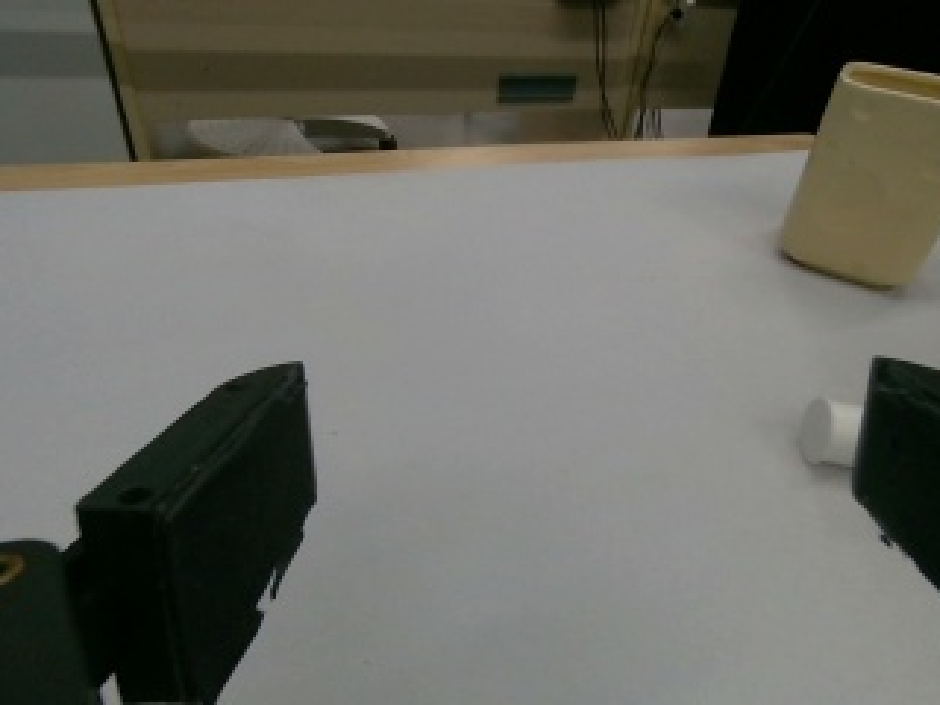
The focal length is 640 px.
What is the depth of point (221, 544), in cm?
7.0
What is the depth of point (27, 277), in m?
0.305
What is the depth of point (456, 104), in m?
1.529
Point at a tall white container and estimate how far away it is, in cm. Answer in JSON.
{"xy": [909, 124], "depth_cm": 33.2}
